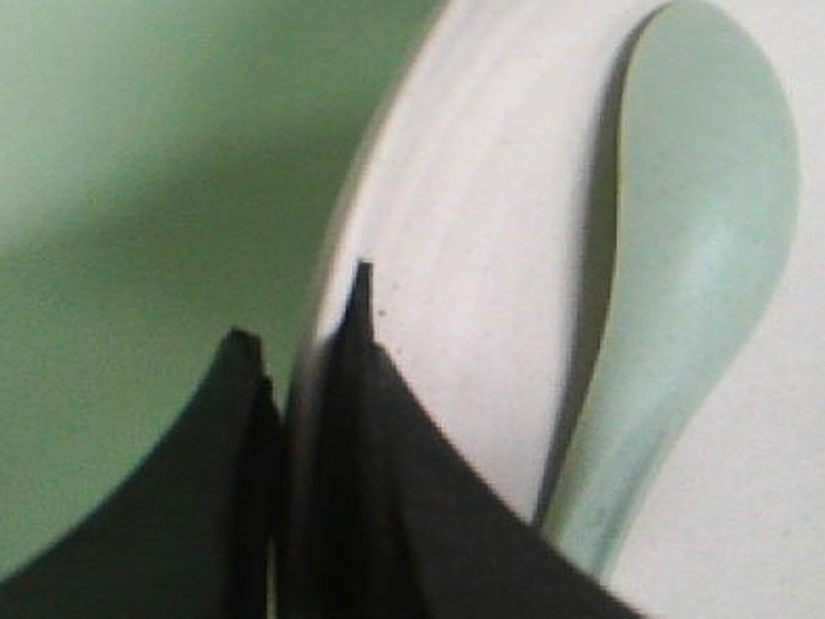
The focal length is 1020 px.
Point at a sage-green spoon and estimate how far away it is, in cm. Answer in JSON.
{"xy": [709, 153], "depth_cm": 17.9}
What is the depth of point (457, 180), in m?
0.155
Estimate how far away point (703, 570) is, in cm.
18.9
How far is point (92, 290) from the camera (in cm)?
20.8
